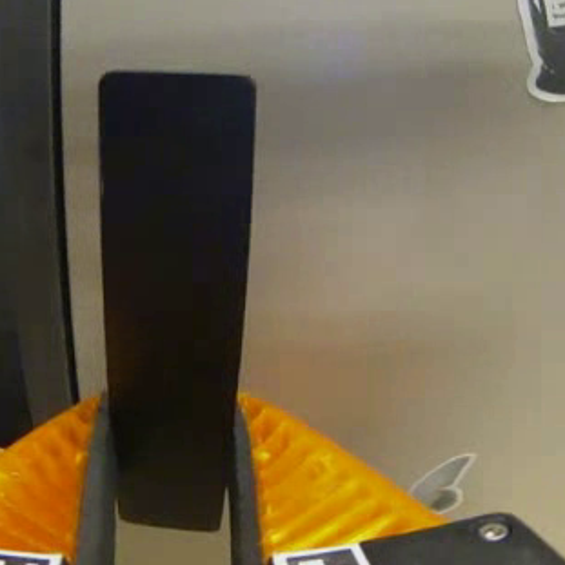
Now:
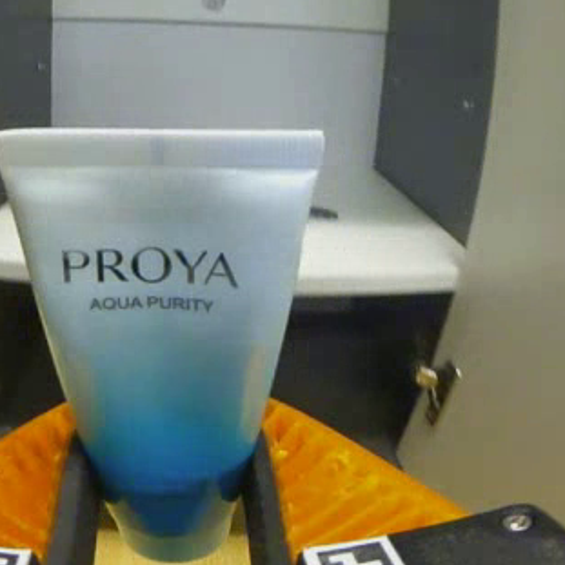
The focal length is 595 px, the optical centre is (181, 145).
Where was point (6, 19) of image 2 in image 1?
hidden
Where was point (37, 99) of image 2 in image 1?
hidden
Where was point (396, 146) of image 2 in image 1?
hidden
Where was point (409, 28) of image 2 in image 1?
hidden
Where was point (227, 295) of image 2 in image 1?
moved
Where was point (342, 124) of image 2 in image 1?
hidden
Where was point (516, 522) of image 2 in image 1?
on the gripper
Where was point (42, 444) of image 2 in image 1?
on the gripper
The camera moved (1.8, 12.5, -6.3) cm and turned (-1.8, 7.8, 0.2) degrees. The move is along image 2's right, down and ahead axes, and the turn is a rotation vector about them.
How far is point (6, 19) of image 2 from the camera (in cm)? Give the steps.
Match in image 1: hidden, so can't triangulate
Depth ≈ 43.5 cm
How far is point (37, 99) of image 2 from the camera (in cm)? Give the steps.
Match in image 1: hidden, so can't triangulate
Depth ≈ 53.5 cm
